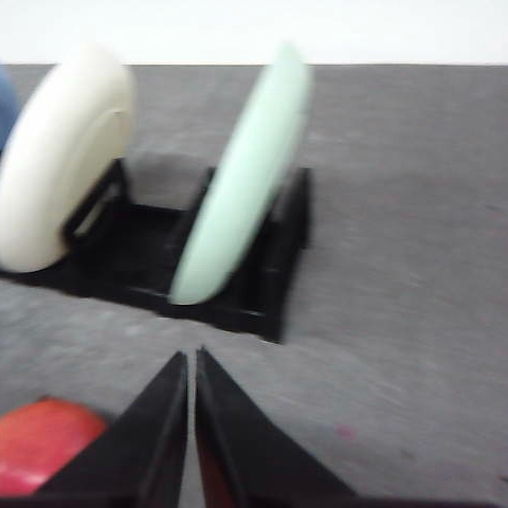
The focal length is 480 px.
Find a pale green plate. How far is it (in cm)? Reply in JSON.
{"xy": [269, 129], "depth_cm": 25.3}
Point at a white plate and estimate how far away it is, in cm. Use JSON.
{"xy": [73, 126], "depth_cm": 32.0}
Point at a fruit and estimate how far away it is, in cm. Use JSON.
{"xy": [34, 439], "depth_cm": 25.6}
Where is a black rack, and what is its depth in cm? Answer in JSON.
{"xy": [121, 261], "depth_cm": 43.8}
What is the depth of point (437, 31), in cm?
60.0
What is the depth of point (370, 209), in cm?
44.9
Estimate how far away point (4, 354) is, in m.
0.39
